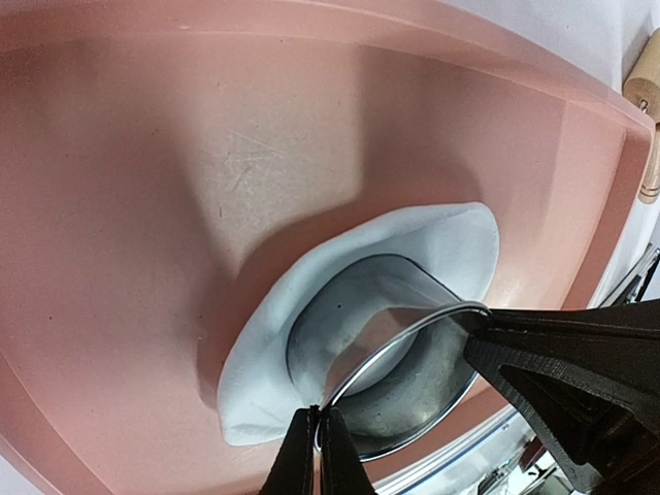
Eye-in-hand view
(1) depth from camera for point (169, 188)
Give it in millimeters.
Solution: 75 mm
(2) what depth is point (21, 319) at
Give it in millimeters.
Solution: 69 mm
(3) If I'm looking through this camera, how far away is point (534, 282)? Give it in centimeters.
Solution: 18.3 cm
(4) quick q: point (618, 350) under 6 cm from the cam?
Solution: No
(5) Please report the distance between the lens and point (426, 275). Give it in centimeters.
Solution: 11.0 cm
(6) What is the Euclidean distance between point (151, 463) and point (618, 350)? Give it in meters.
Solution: 0.174 m
